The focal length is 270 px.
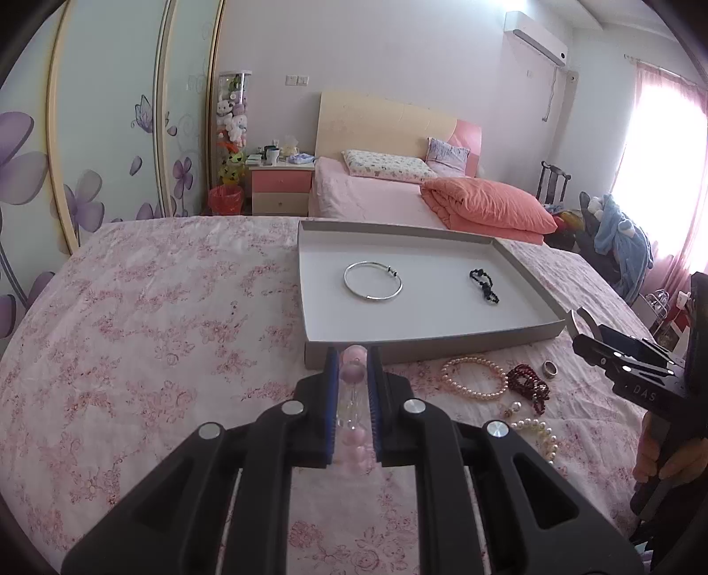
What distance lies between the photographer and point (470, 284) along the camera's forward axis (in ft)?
1.146

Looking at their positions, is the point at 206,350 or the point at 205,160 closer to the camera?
the point at 206,350

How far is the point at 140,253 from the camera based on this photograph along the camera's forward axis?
299mm

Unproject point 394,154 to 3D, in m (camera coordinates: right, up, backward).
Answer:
(0.345, 1.131, -2.071)

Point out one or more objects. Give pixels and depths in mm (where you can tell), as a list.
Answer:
- grey tray (425, 343): 215 mm
- pink bead bracelet (352, 376)
- pink pearl strand (473, 378)

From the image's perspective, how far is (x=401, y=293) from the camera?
31.0 cm

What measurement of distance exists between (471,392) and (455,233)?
273 mm

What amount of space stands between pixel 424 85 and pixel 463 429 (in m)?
2.511

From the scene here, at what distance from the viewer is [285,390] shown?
19.6 cm

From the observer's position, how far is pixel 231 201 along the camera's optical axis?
1.711 meters

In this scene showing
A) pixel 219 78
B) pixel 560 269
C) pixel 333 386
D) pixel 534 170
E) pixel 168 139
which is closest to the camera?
pixel 333 386

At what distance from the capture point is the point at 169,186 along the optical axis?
4.021 ft

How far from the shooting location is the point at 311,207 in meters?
1.760

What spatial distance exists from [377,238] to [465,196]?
1.003 m

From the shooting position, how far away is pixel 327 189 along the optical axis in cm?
148.4

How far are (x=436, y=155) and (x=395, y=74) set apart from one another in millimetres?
785

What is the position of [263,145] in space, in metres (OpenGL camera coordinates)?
(-0.718, 1.154, -1.895)
